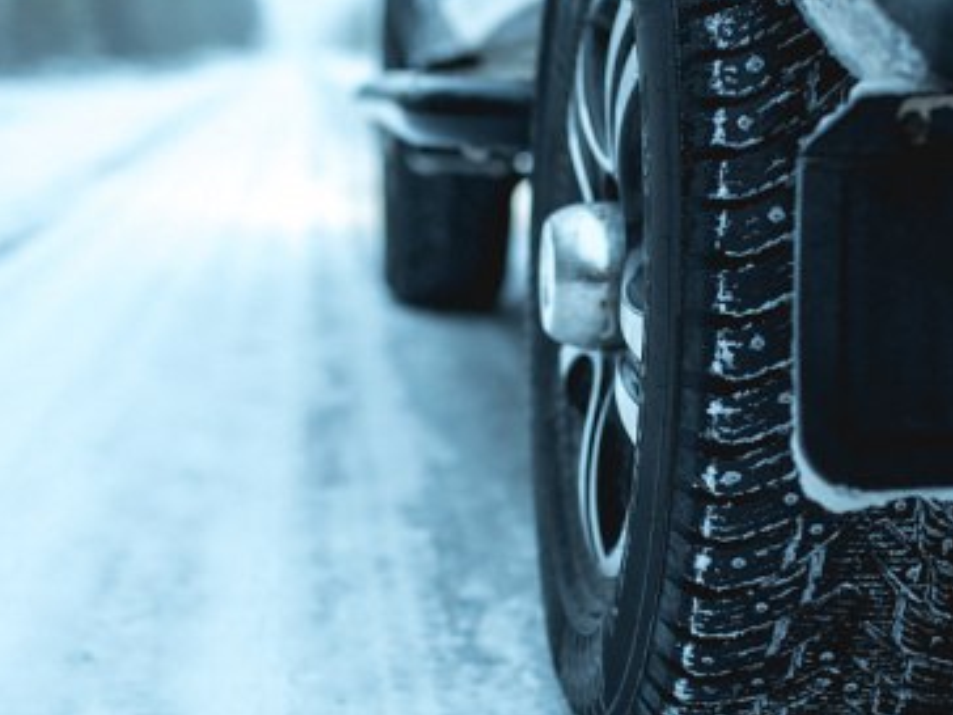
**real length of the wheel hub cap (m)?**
My estimate is 0.11 metres.

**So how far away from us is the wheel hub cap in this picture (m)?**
The depth is 1.35 metres.

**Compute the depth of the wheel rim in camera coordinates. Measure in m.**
Close to 1.35 metres.

